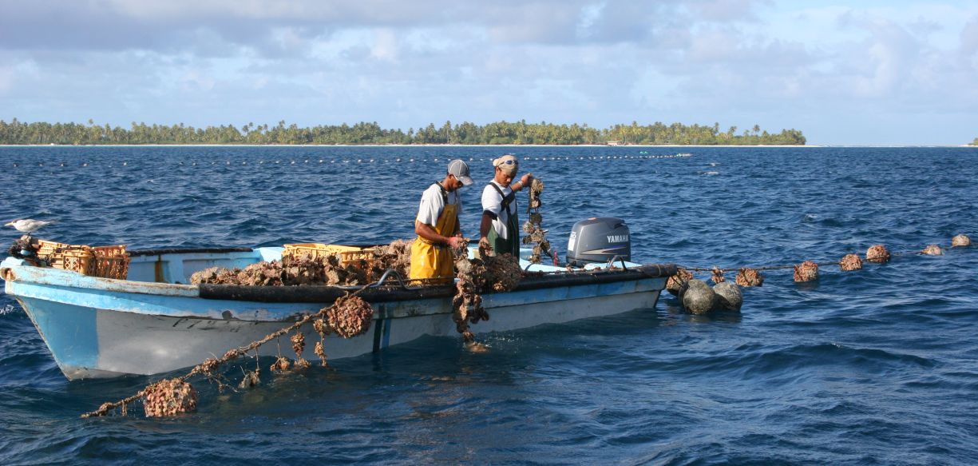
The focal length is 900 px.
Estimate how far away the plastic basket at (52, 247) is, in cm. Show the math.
Edges: (37, 241), (69, 244)
Actual size ≈ 33.9 cm
Size in the image = √((69 - 37)² + (244 - 241)²) = 32 px
Depth = focal length · actual size / size in the image = 900 · 33.9 / 32 = 953.4 cm
